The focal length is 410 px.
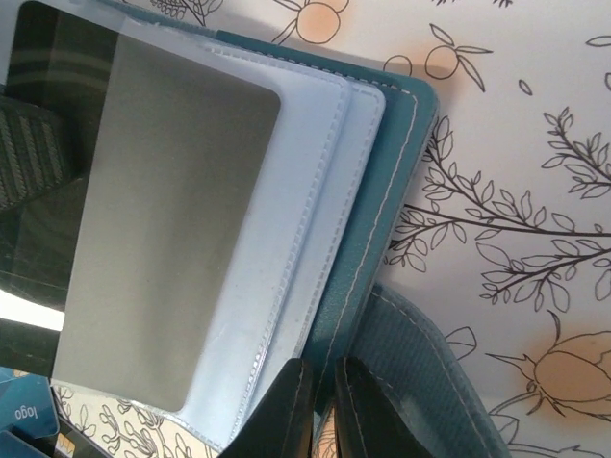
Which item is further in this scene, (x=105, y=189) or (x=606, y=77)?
(x=105, y=189)

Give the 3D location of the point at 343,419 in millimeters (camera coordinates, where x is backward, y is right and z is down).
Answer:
(-69, 6, 32)

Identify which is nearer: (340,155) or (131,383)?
(340,155)

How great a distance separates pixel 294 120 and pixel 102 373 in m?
0.081

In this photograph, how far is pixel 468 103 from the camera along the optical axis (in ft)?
0.268

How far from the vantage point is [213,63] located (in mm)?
90

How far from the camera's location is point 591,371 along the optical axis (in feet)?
0.246

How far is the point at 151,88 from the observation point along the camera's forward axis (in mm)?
91

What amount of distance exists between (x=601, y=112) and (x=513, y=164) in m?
0.017

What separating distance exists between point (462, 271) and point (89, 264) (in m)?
0.086

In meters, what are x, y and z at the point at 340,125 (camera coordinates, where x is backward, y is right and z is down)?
(-0.083, 0.007, -0.021)

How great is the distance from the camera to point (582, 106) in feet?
0.240

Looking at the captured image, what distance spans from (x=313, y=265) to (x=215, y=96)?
4.2 centimetres

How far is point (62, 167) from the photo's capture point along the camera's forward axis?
0.088 meters

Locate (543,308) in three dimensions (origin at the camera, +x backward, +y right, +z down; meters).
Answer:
(-0.078, 0.046, 0.015)

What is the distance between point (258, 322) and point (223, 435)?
0.105 feet

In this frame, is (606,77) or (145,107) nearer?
(606,77)

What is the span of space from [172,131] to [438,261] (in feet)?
0.211

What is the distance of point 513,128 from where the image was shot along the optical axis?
78mm

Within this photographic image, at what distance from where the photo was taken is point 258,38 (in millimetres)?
101

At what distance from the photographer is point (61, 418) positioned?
14.3cm
